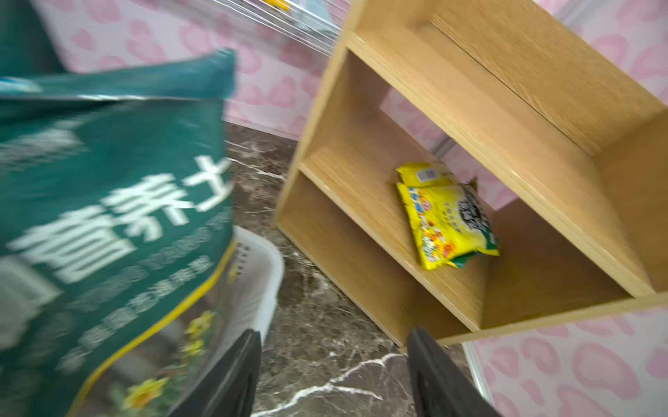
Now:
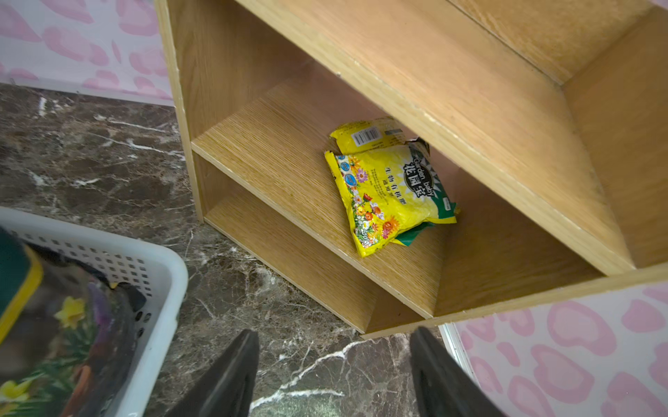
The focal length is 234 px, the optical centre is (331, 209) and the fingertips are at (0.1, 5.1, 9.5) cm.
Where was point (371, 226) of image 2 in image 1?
[435, 246]
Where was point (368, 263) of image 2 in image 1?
[428, 276]
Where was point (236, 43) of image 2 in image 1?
[349, 97]
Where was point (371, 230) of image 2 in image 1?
[434, 249]
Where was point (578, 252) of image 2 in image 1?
[612, 276]
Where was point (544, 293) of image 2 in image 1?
[582, 309]
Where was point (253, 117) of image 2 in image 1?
[340, 150]
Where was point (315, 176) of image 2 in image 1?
[385, 201]
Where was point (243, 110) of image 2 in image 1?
[333, 143]
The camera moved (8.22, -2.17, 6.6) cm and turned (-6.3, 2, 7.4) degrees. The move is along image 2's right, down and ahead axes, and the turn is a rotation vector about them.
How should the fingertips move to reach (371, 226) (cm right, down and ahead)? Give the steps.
Same point in image 1: (435, 246)
Lens distortion: small
Corrected for the turn = (435, 246) rotated by (6.3, -2, -7.4) degrees = (427, 207)
Shift in x = 427 - 371 = 56 px
Pixels from centre = 427 - 331 = 96 px
Depth = (focal length × move right - pixels from centre × move ahead) / shift = (234 × 8.22 - 96 × 6.6) / 56 = (1923.48 - 633.6) / 56 = 1289.88 / 56 = 23.0 cm
Right of the camera ≈ 4.0 cm
Down from the camera ≈ 1.5 cm
Offset = (right, down, depth) - fingertips = (4.0, 1.5, 23.0) - (0.1, 5.1, 9.5) = (3.9, -3.6, 13.5) cm
Between the fingers? no
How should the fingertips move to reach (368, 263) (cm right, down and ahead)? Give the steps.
Same point in image 1: (428, 276)
Lens distortion: small
Corrected for the turn = (428, 276) rotated by (6.3, -2, -7.4) degrees = (422, 236)
Shift in x = 422 - 368 = 54 px
Pixels from centre = 422 - 331 = 91 px
Depth = (focal length × move right - pixels from centre × move ahead) / shift = (234 × 8.22 - 91 × 6.6) / 54 = (1923.48 - 600.6) / 54 = 1322.88 / 54 = 24.5 cm
Right of the camera ≈ 3.9 cm
Down from the camera ≈ 5.2 cm
Offset = (right, down, depth) - fingertips = (3.9, 5.2, 24.5) - (0.1, 5.1, 9.5) = (3.8, 0.1, 15.0) cm
Between the fingers? no
